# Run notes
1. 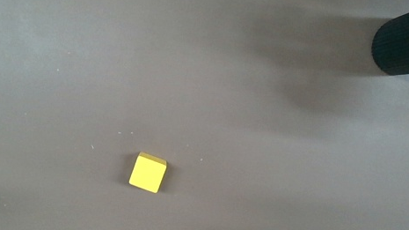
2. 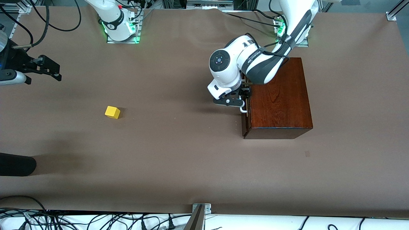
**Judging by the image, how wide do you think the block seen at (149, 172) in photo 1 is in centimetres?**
5.0

